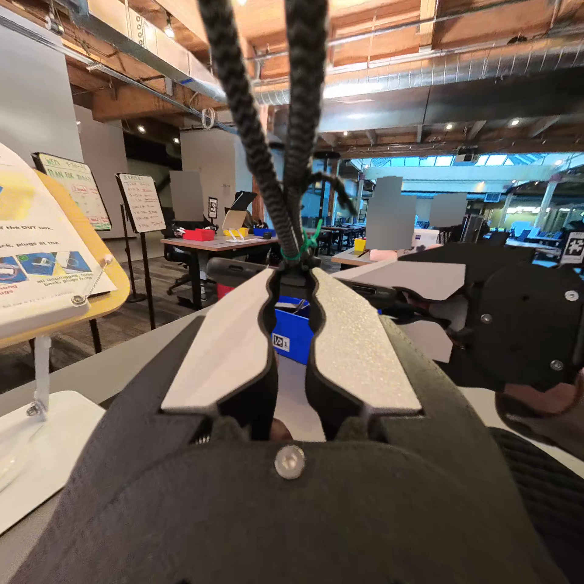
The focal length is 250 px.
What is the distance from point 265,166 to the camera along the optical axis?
7.9 centimetres

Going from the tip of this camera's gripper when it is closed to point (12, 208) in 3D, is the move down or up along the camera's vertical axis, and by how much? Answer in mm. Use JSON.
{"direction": "up", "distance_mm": 82}

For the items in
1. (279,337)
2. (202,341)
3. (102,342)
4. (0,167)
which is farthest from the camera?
(102,342)

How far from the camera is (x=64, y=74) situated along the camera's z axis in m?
3.328

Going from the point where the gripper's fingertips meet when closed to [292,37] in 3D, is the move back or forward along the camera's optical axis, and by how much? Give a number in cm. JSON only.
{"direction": "back", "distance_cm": 9.2}

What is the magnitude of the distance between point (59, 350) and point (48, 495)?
218.3 cm

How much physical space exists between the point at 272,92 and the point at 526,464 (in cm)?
463.0

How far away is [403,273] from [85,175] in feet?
5.240

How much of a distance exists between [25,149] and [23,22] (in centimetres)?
137.1

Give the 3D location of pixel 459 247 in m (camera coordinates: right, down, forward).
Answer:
(0.106, -0.029, 0.156)

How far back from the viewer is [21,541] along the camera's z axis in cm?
20.8

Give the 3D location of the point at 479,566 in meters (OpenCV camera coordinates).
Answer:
(0.029, 0.042, 0.037)

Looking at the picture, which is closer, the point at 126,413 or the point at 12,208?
the point at 126,413

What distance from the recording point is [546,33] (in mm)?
2611

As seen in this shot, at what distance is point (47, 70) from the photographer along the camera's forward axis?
3180mm

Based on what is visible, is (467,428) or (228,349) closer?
(467,428)

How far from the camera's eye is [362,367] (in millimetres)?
73

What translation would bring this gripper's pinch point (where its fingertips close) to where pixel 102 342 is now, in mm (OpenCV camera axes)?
(-1514, 411, 1819)

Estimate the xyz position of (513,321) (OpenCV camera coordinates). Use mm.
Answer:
(132, 18, 145)

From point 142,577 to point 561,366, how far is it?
20.3 cm

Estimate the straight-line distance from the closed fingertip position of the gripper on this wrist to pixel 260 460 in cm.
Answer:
10.4

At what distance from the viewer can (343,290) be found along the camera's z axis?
0.107m

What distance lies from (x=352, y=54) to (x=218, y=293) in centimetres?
377.8

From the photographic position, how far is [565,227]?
493.1 cm

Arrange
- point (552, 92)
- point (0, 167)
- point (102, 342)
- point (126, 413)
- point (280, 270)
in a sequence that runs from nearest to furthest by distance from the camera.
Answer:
1. point (126, 413)
2. point (280, 270)
3. point (0, 167)
4. point (102, 342)
5. point (552, 92)

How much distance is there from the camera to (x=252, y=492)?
0.045m

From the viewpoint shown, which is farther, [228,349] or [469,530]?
[228,349]
